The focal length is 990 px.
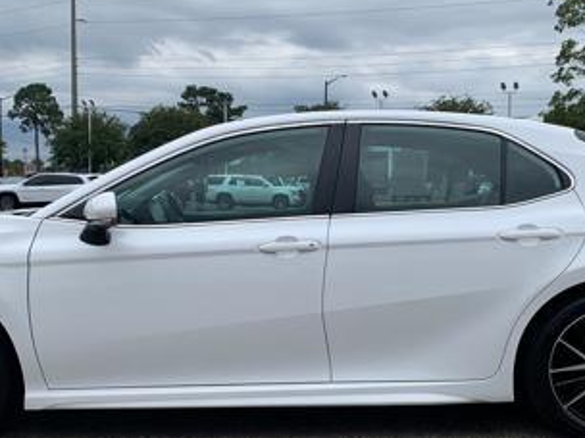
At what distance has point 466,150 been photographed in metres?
4.77

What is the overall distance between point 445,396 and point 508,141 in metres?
1.27

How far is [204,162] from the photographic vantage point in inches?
186

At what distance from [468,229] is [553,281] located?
0.45 meters

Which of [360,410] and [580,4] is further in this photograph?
[580,4]

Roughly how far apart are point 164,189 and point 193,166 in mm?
176

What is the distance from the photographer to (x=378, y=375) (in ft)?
15.0

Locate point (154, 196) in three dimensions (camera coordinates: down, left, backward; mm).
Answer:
(-102, 645, -4670)

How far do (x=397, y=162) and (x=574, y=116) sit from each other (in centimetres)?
5802

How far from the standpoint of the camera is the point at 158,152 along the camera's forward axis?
475 centimetres

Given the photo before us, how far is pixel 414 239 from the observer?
14.9 ft

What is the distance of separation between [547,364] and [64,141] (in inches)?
2620

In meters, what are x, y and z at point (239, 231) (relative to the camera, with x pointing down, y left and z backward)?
(0.06, 0.24, -4.58)

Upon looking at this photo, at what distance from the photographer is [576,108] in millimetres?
59601

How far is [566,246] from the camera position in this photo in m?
4.55

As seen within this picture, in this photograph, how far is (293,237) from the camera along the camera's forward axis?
4.54 m

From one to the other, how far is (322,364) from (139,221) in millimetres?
1080

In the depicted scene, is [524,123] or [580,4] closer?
[524,123]

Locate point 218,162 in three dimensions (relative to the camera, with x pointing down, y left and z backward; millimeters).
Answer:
(-267, 351, -4732)

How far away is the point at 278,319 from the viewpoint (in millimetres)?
4512
